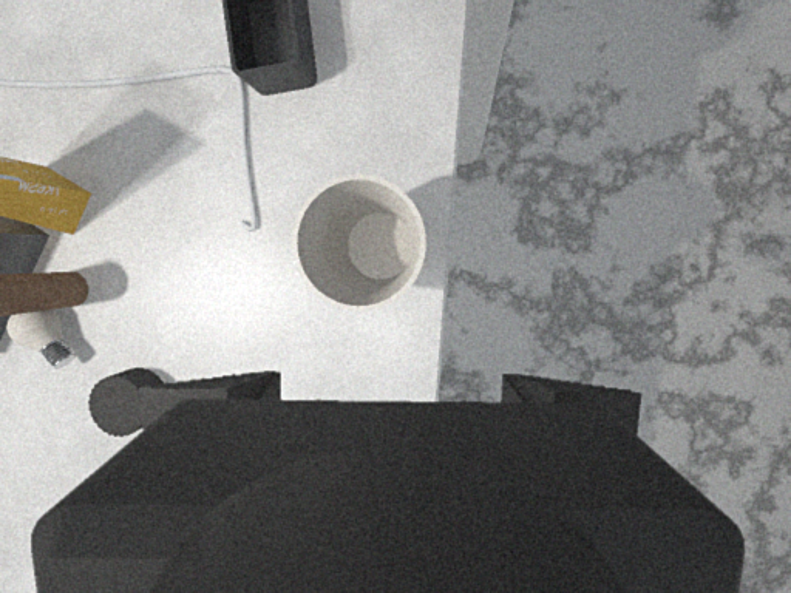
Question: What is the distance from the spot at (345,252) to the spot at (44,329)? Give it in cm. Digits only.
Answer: 24

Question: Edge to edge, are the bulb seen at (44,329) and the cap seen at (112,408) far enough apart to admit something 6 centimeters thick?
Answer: no

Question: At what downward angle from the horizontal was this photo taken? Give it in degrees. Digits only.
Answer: 81

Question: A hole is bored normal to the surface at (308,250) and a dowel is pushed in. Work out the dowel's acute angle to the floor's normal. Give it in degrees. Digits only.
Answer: 81

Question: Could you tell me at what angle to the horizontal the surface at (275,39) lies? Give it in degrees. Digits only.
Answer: 0

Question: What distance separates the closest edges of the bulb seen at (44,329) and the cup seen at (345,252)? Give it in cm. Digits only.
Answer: 22

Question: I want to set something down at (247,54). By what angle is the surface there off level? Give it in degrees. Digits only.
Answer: 89

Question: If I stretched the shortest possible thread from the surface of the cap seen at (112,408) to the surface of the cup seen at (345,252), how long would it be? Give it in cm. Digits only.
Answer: 17

